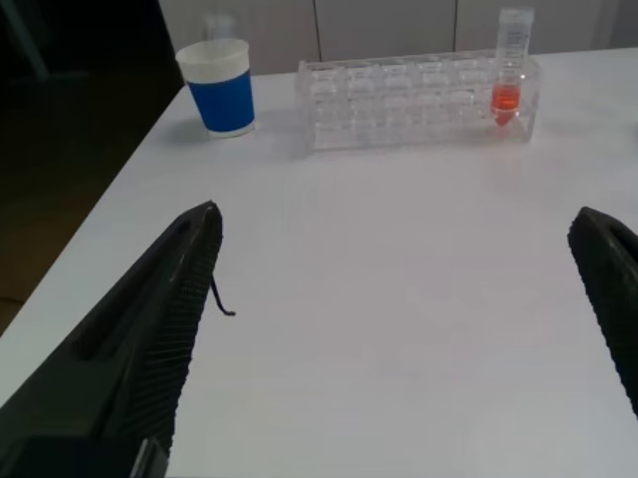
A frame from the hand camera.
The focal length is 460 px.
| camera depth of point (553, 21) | 1086 mm |
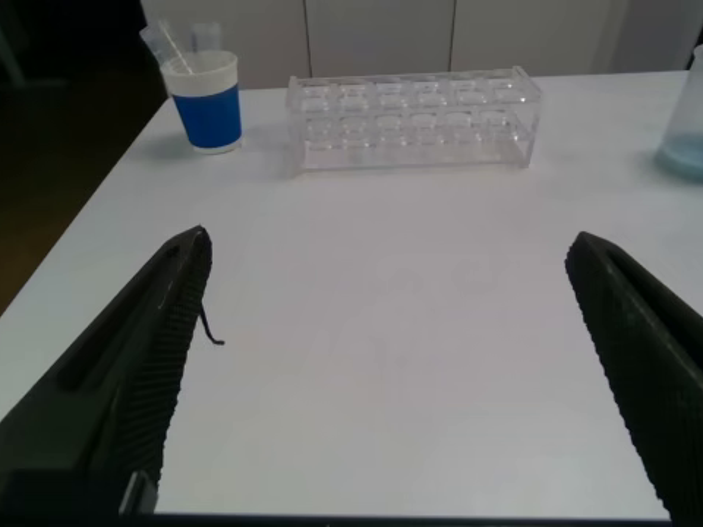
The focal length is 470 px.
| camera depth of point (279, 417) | 276 mm |
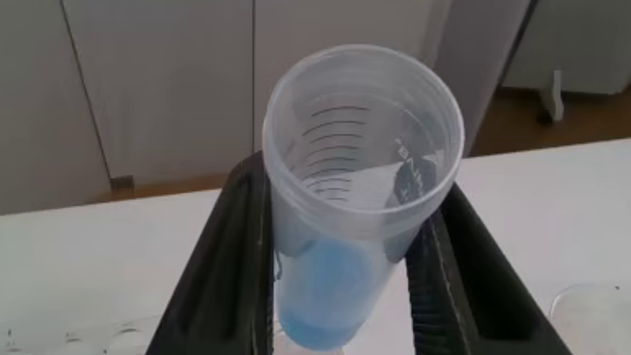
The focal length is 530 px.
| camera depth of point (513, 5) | 1152 mm |
